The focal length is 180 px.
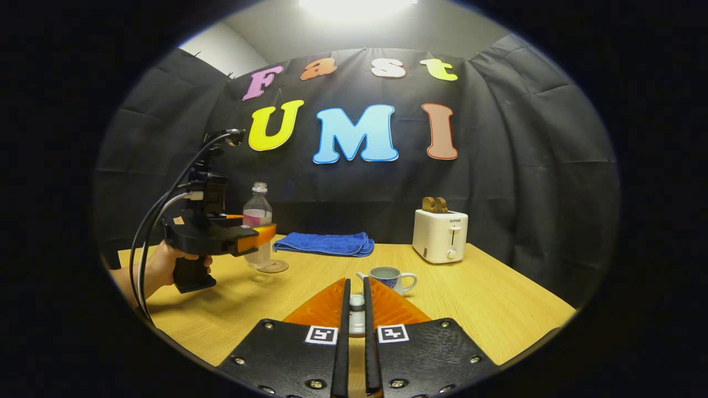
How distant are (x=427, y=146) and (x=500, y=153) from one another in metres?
0.349

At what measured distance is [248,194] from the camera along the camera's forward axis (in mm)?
765

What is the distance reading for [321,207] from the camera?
2.402 feet

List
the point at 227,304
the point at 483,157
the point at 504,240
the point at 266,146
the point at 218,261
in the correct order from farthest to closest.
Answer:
1. the point at 266,146
2. the point at 483,157
3. the point at 504,240
4. the point at 218,261
5. the point at 227,304

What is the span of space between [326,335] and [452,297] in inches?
13.37

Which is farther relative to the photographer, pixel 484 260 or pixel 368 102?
pixel 368 102

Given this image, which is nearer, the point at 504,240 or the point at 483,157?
the point at 504,240

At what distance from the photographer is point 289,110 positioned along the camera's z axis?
2.386ft

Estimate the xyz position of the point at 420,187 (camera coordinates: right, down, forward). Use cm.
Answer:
(26.3, -7.4, 67.4)

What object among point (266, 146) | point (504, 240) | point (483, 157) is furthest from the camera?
point (266, 146)

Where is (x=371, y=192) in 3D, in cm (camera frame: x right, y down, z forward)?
(6.4, -4.8, 69.5)

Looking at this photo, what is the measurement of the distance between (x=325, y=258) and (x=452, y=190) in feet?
1.902

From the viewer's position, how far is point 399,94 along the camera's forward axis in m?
0.665

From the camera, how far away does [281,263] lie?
461 millimetres

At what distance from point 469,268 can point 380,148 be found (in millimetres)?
586

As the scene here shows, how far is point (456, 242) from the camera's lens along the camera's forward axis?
0.432 metres

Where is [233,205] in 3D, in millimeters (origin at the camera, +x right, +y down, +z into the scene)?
(-652, 12, 784)

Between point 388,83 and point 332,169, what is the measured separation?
22.50 inches

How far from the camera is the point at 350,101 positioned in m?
0.697

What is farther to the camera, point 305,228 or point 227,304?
point 305,228

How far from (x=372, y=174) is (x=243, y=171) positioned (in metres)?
0.645

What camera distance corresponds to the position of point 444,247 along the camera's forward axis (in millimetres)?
438

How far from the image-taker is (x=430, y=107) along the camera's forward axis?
64.7 centimetres
